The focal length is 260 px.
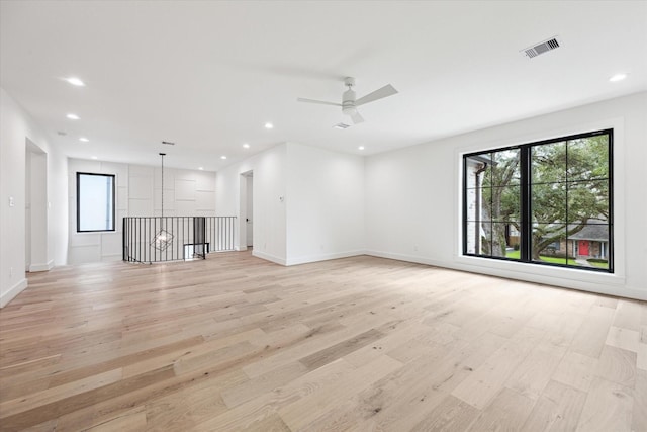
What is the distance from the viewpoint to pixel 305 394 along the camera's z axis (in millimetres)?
1719

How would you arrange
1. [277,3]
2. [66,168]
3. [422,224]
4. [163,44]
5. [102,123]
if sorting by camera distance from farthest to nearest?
[66,168] → [422,224] → [102,123] → [163,44] → [277,3]

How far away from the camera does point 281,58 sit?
279 cm

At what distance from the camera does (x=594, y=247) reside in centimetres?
413

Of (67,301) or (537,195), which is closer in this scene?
(67,301)

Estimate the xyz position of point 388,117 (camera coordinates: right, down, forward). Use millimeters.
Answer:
(1120, -1684, 4504)

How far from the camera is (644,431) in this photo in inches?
56.7

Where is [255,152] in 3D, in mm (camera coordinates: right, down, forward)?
(-1833, -1711, 7047)

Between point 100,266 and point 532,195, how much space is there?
8881 mm

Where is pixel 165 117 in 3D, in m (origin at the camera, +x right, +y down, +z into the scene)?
(-2.73, -1.69, 4.52)

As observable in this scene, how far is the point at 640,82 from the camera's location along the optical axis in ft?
10.8

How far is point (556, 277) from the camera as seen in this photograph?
4.25 m

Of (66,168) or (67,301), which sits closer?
(67,301)

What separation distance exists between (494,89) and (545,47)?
90 cm

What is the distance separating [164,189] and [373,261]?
7779 mm

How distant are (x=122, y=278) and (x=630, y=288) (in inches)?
314

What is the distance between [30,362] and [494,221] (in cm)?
659

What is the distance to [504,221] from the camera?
5.04m

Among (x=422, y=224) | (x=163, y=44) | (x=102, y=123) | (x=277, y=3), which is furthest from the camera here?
(x=422, y=224)

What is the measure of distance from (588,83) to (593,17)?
1529mm

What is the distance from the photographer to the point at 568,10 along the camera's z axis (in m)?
2.14

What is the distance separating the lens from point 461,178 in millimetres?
5516

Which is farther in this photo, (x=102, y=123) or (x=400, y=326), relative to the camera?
(x=102, y=123)
